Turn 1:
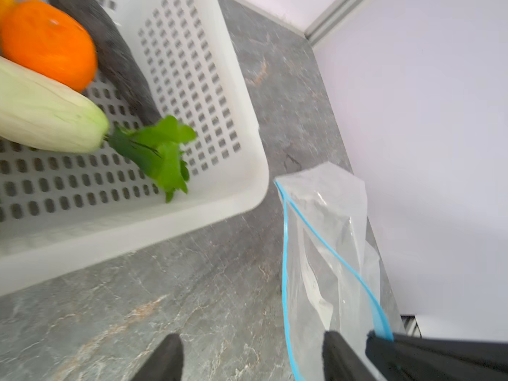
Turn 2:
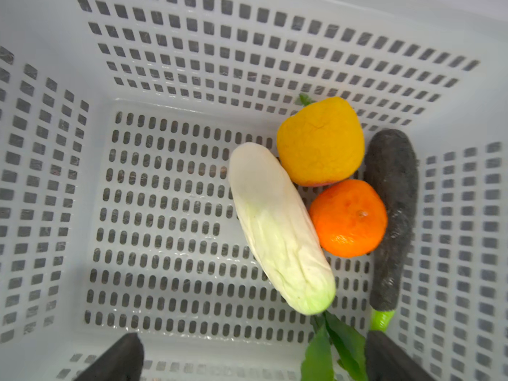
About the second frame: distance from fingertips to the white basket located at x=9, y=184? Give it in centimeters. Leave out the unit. 17.4
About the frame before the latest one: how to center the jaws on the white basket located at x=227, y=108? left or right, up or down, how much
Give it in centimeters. left 1.6 and up 6.6
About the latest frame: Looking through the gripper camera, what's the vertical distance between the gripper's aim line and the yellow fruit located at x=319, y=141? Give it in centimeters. up 5.2
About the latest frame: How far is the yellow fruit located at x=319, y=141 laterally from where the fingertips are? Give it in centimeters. right 5.0
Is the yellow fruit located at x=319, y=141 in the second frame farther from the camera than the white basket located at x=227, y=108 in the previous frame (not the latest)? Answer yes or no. No
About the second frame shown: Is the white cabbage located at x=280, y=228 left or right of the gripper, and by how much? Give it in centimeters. right 2.5
